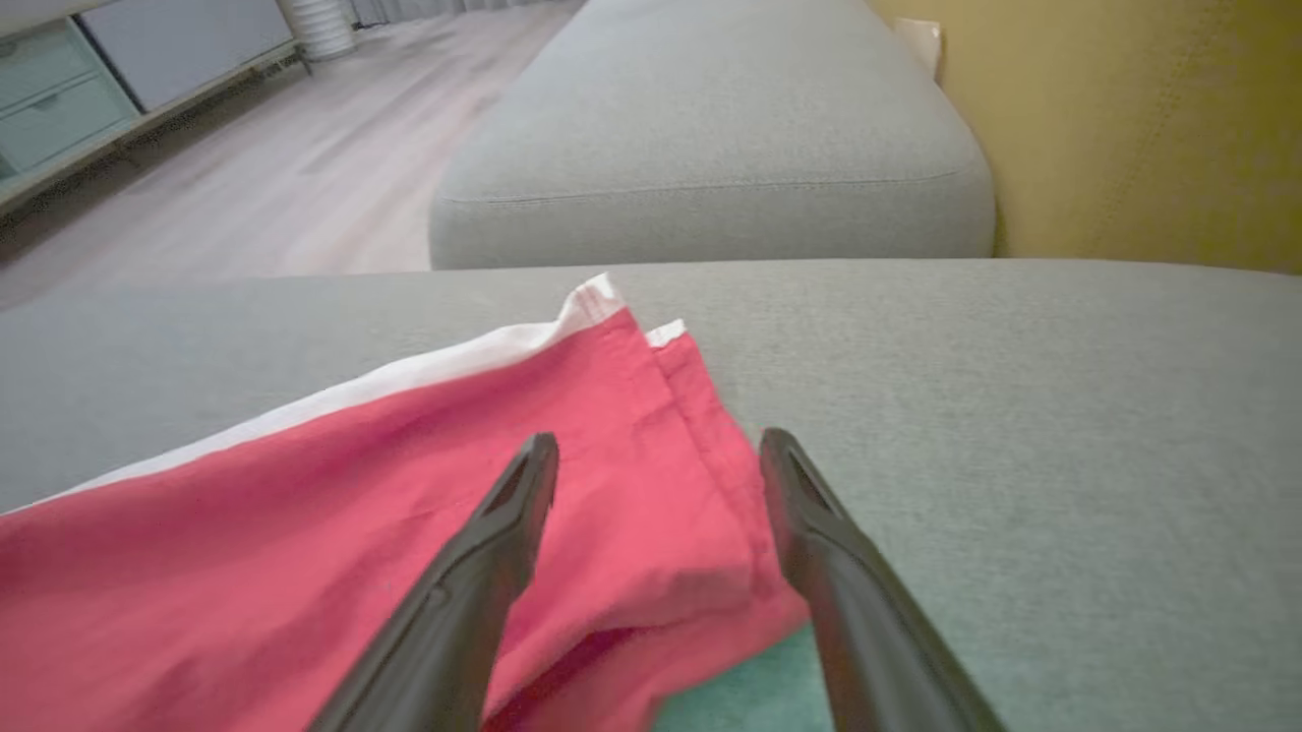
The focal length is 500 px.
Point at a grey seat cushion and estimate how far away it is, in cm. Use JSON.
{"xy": [716, 128], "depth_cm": 46.8}
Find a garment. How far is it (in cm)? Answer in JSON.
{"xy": [205, 577], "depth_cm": 15.7}
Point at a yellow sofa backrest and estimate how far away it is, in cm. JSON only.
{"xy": [1127, 98], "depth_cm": 32.6}
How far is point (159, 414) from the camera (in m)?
0.244
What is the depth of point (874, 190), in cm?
42.8
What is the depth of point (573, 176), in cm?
46.8
